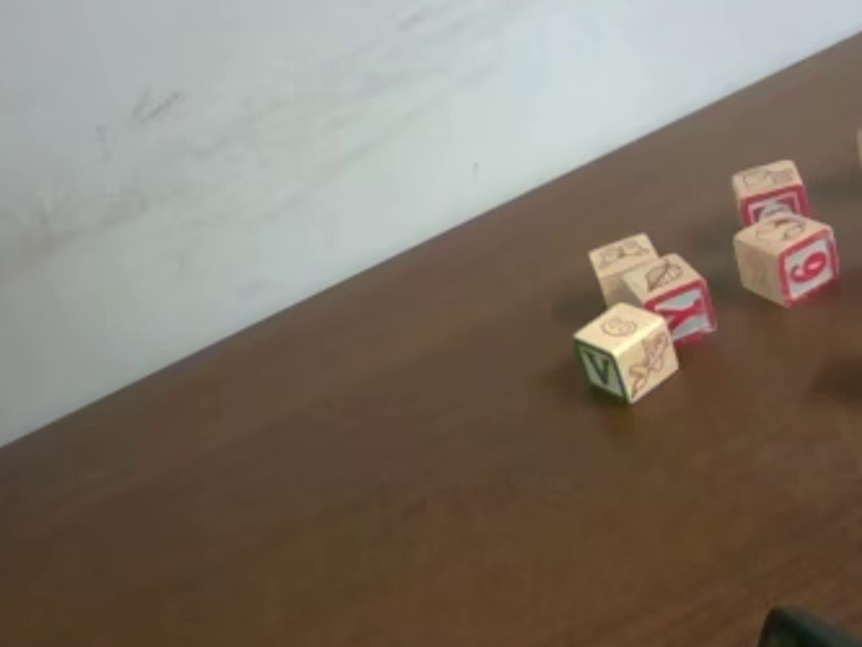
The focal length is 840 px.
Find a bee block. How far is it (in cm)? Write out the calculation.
Pixel: (622, 345)
Edge pixels: (590, 379), (663, 324)
Span in the image = sqrt((663 - 590)^2 + (379 - 324)^2) = 91 px
Physical span ≈ 4.1 cm
Distance = focal length * physical span / span in the image = 840 * 4.1 / 91 = 37.8 cm
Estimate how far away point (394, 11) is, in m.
0.56
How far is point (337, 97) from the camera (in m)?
0.58
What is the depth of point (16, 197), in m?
0.58
